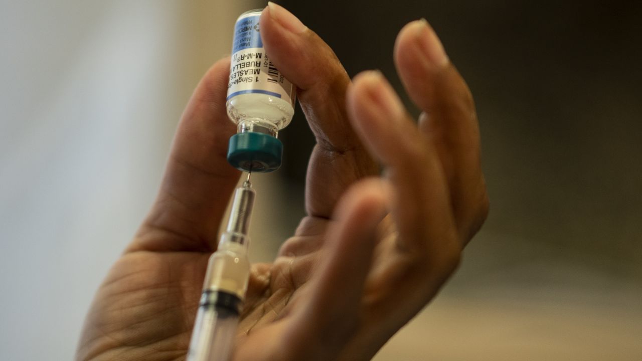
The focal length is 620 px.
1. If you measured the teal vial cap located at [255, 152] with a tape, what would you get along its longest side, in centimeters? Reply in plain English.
The actual length of the teal vial cap located at [255, 152] is close to 1.3 cm.
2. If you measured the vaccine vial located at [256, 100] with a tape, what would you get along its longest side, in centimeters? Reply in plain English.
The actual length of the vaccine vial located at [256, 100] is close to 4.0 cm.
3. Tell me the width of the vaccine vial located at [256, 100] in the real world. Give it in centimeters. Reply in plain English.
The true width of the vaccine vial located at [256, 100] is 1.7 cm.
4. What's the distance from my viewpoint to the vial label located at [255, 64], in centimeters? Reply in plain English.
In this image, the depth of the vial label located at [255, 64] is roughly 15.4 cm.
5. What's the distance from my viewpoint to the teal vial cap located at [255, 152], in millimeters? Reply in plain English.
Relative to the camera, the teal vial cap located at [255, 152] sits at a depth of 145 mm.
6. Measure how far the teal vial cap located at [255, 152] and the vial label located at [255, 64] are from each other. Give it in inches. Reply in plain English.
The real-world distance between the teal vial cap located at [255, 152] and the vial label located at [255, 64] is approximately 0.9 in.
